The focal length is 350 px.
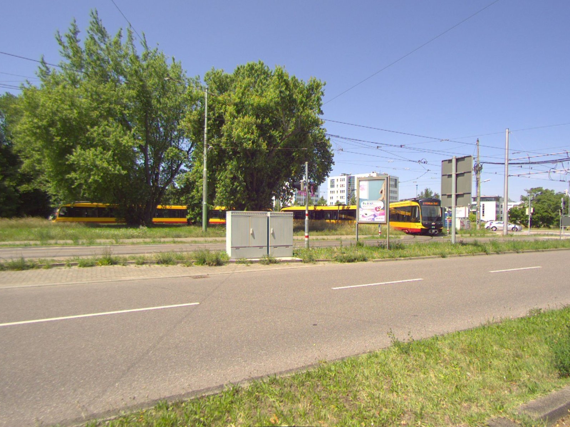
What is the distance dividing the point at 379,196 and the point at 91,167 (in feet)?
83.5

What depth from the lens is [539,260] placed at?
42.3ft

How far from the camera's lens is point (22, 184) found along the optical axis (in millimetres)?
60907

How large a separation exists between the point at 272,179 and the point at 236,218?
21.0 m

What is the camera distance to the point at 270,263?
11520mm

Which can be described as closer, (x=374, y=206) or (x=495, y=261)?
(x=495, y=261)

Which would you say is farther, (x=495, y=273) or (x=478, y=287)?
(x=495, y=273)

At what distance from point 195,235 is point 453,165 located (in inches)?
606

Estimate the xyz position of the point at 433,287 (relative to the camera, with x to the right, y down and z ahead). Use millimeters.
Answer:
(3272, 1560, 7672)

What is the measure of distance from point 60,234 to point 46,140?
52.6 feet

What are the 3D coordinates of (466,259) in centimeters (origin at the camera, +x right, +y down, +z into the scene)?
(682, 165, 1308)

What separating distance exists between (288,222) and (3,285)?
8.44 m

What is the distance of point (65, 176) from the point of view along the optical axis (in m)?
34.8

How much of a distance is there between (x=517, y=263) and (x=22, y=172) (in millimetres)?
77351

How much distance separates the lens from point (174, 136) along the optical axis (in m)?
48.0

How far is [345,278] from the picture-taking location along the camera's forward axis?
892 centimetres

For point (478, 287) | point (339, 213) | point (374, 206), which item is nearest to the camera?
point (478, 287)

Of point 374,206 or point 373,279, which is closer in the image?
point 373,279

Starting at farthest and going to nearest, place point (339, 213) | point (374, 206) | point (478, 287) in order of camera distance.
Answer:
point (339, 213) > point (374, 206) > point (478, 287)

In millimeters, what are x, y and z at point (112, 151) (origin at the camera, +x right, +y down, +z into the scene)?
(-15747, -5465, 32102)

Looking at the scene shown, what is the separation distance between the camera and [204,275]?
9499mm

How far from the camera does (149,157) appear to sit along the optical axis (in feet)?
137

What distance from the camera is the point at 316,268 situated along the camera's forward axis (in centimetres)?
1050
